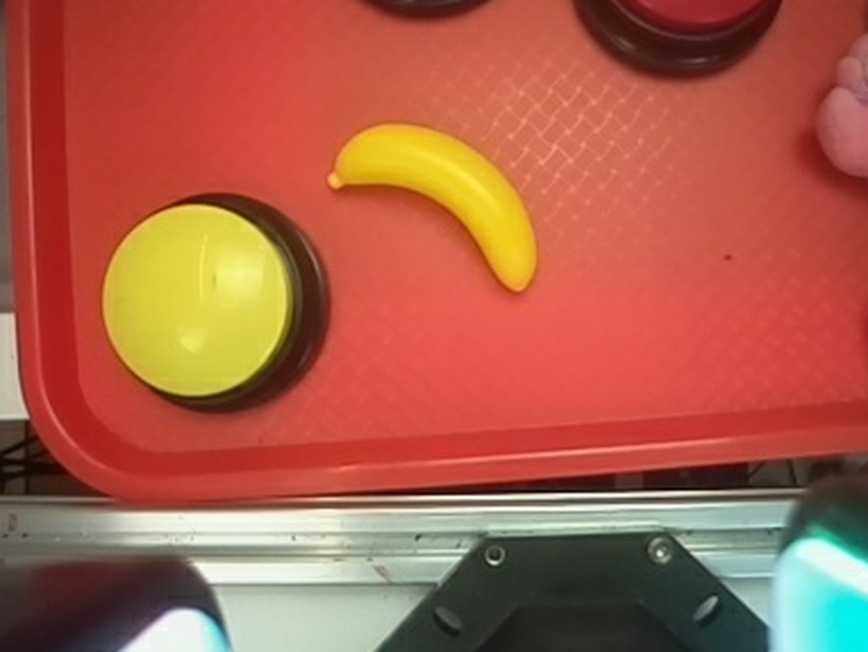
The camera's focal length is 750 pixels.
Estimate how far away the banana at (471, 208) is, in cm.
28.7
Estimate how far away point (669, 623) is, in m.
0.26
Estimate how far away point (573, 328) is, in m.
0.30
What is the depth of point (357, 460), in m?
0.29
